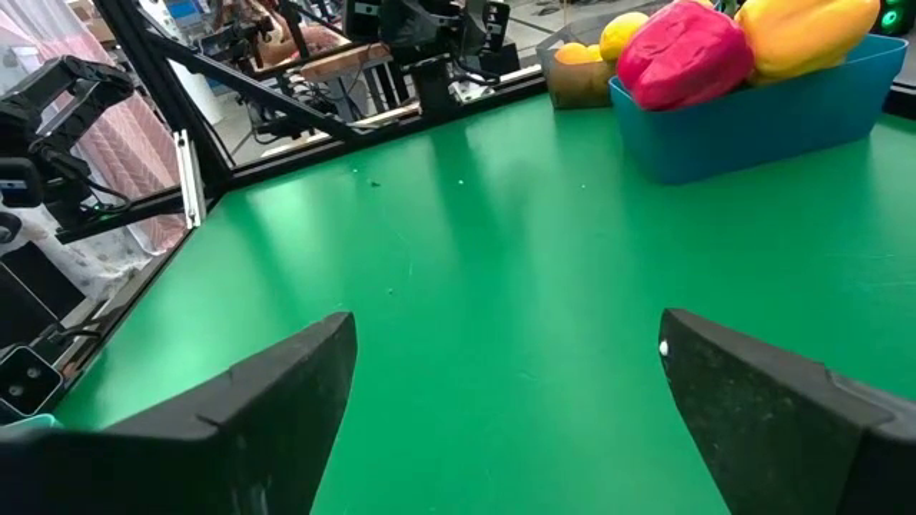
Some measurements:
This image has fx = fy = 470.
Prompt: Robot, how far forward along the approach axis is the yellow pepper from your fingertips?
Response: 10.7 in

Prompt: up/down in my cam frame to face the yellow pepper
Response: Up

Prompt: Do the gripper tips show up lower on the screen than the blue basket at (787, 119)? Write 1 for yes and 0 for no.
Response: 1

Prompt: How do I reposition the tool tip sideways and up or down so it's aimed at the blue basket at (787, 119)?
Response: Right by 10.0 in; up by 1.1 in

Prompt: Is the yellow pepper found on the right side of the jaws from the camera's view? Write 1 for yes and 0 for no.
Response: 1

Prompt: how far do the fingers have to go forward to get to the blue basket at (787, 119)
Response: 11.3 in

